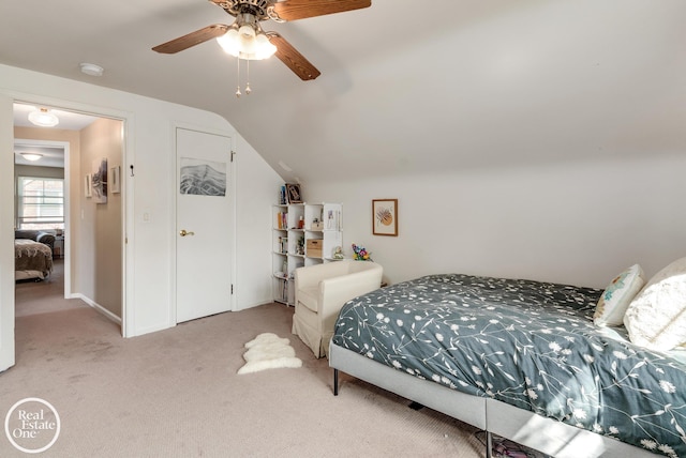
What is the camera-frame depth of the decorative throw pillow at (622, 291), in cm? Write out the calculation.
Opposite edges: (637, 263), (602, 327)
Actual size across the view ~ 36.1 cm
Size in pixels = sqrt((637 - 602)**2 + (327 - 263)**2) = 73 px
Focal length ~ 330 px
Depth = focal length * actual size / size in pixels = 330 * 36.1 / 73 = 163.2 cm
